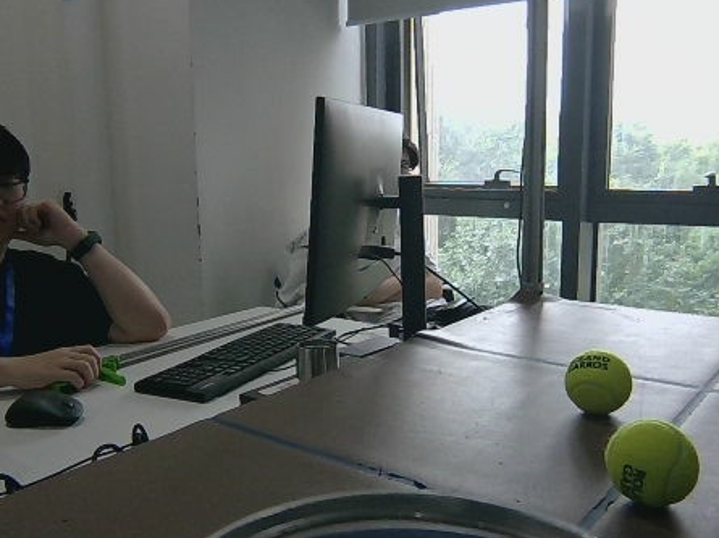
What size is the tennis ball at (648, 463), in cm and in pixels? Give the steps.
True size ~ 6.8 cm
Endpoints: (605, 463), (698, 463)
Size in pixels = 698 - 605 = 93 px
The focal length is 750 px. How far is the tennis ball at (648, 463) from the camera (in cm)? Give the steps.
Distance = focal length * true size / size in pixels = 750 * 6.8 / 93 = 54.8 cm
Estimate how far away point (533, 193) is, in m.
1.38
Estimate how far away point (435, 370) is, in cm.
95.5
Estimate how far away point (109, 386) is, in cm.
122.4
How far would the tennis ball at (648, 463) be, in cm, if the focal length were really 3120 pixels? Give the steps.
Distance = focal length * true size / size in pixels = 3120 * 6.8 / 93 = 228.1 cm
